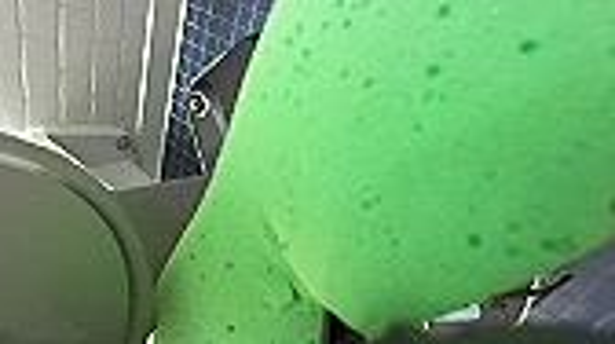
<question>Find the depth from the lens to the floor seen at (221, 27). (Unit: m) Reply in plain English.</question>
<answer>0.915 m from the camera.</answer>
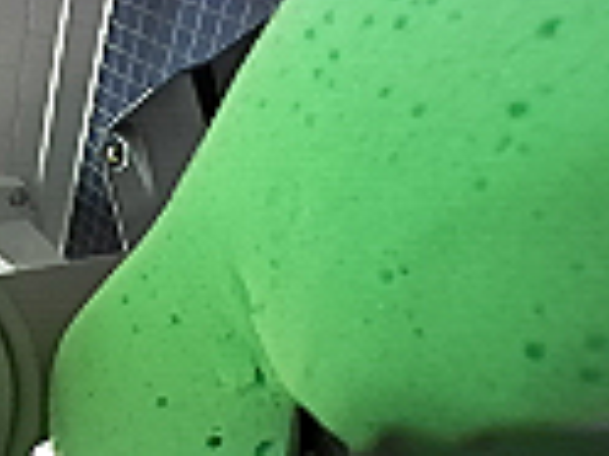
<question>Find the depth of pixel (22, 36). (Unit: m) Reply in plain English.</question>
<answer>0.967 m from the camera.</answer>
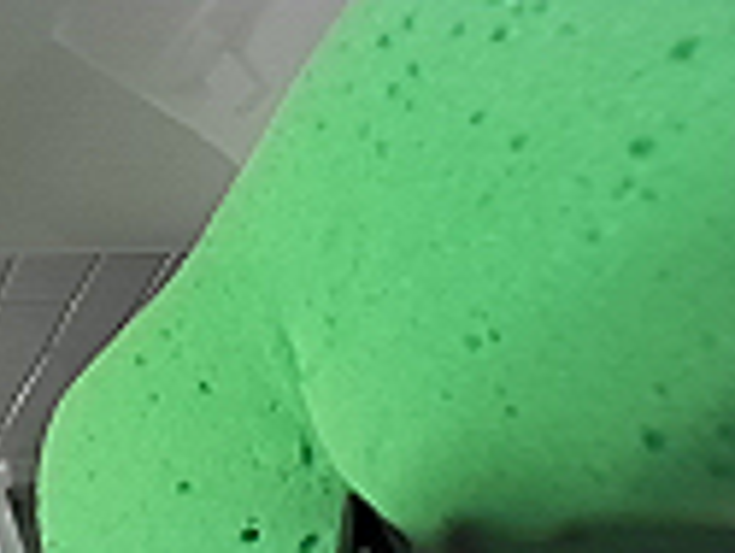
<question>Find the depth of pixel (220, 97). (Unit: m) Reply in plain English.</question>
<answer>0.240 m from the camera.</answer>
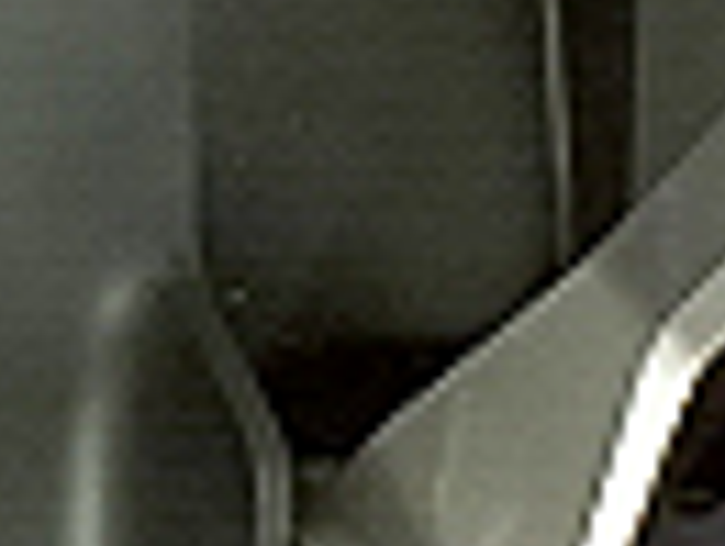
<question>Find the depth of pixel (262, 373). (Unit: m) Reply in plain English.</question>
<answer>0.326 m from the camera.</answer>
